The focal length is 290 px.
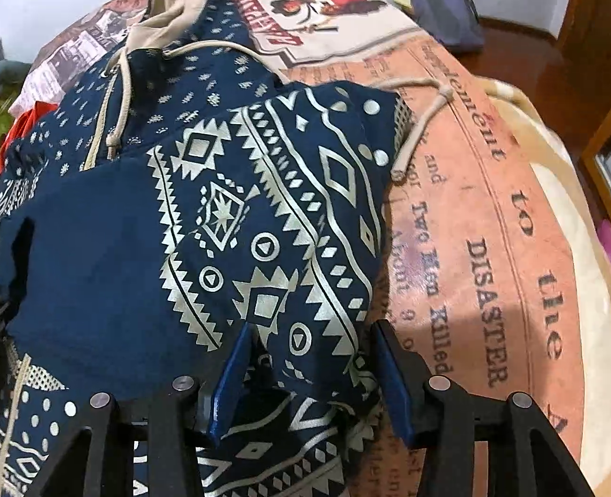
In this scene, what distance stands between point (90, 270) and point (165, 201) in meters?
0.062

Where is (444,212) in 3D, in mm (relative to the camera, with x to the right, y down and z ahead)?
(64, -17, 123)

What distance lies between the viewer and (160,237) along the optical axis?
0.460ft

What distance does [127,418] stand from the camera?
61mm

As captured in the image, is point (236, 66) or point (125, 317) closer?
point (125, 317)

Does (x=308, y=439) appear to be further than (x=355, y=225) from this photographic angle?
No

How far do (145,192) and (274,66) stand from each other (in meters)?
0.156

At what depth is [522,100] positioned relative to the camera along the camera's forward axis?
0.527ft

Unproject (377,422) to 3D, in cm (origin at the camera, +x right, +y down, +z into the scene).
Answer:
(2.9, 6.9, 9.8)

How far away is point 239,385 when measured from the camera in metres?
0.088

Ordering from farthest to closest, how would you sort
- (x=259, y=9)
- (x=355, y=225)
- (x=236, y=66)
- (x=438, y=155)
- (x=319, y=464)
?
1. (x=259, y=9)
2. (x=236, y=66)
3. (x=438, y=155)
4. (x=355, y=225)
5. (x=319, y=464)

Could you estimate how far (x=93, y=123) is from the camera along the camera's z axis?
0.600 feet

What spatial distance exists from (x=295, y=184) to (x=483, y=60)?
136.3 cm

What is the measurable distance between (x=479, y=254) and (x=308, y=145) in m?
0.091

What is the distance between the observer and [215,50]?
0.191m

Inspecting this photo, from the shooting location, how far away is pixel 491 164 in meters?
0.123

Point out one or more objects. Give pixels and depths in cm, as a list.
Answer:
- printed blanket [495, 237]: 11.0 cm
- drawstring [416, 133]: 14.3 cm
- hoodie [270, 209]: 12.3 cm

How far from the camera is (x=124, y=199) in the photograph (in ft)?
0.494
